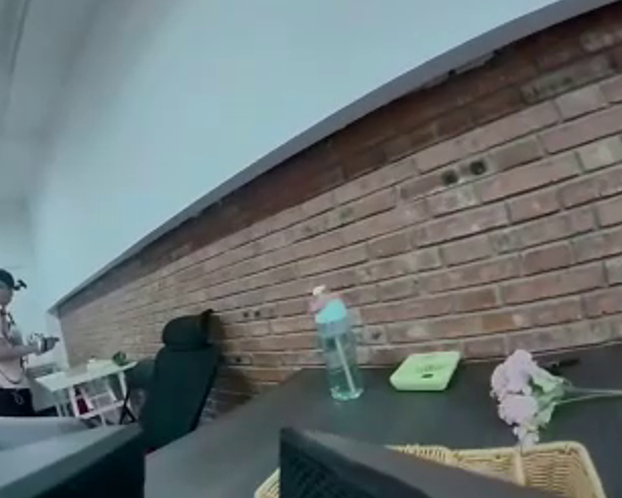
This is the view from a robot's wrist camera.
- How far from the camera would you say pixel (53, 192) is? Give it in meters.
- 2.238 meters
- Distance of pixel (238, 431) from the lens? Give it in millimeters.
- 602 millimeters
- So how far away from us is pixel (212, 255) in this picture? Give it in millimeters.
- 1256 millimeters
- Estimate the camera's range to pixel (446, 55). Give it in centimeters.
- 63.4 centimeters
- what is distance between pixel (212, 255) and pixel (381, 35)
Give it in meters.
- 0.978 meters
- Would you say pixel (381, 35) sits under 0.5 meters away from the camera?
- no
